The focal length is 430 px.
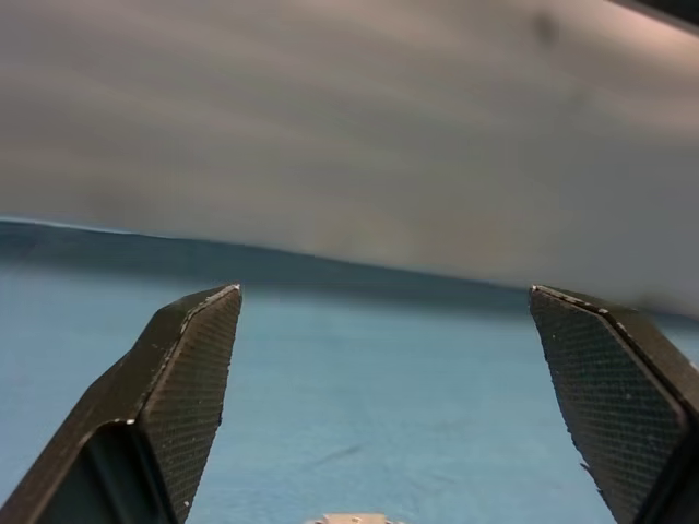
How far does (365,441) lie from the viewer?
1.037ft

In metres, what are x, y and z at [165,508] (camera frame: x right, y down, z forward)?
(-0.029, 0.038, 0.067)

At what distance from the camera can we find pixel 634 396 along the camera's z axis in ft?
0.223

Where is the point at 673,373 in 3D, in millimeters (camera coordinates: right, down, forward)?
(48, 16, 64)

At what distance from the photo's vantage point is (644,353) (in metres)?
0.068

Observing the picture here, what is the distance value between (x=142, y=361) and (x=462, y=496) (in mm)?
283

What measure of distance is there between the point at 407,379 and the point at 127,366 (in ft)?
1.182

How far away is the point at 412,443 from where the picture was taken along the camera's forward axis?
12.79 inches

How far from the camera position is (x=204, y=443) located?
0.082m

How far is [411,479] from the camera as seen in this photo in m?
0.293

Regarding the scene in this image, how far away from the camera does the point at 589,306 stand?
0.082 metres

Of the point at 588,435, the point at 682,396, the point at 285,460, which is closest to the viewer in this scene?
the point at 682,396

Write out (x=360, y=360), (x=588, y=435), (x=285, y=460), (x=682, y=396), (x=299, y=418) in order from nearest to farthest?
(x=682, y=396) → (x=588, y=435) → (x=285, y=460) → (x=299, y=418) → (x=360, y=360)

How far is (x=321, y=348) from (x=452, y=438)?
14.3cm

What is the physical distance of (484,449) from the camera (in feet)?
1.107

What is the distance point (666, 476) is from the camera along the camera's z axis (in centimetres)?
6.2

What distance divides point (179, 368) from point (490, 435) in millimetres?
342

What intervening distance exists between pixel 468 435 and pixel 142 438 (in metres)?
0.334

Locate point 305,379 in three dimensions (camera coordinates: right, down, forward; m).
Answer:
(-0.037, 0.096, 0.367)

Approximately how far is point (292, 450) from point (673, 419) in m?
0.269

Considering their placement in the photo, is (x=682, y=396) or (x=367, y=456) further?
(x=367, y=456)

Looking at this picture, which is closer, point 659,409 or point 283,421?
point 659,409
